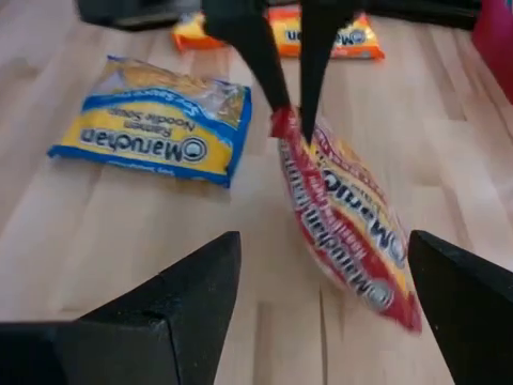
the Chicken packet @ (164,119), width
13.1 cm

how long the red-and-yellow Maruchan packet @ (356,239) is?
12.4 cm

Range to the red-and-yellow Maruchan packet @ (356,239)?
18.1 cm

